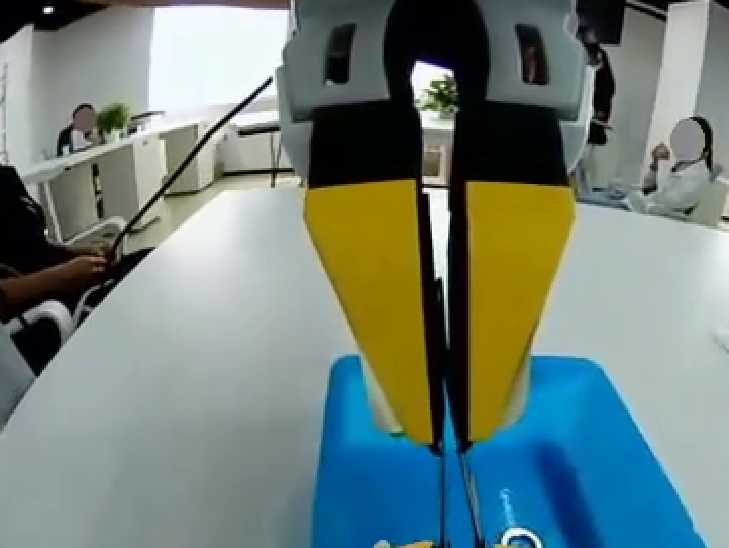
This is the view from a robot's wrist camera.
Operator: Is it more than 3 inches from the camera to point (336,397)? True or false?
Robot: True
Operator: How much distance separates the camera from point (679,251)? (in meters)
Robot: 0.503 meters or so.
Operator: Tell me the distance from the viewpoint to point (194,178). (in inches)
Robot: Around 152.4 inches.
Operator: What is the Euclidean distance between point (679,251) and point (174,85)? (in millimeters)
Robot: About 4779 millimeters.
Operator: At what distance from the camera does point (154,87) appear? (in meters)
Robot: The camera is 3.981 meters from point (154,87).
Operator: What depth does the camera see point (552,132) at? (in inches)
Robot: Roughly 3.2 inches from the viewpoint.
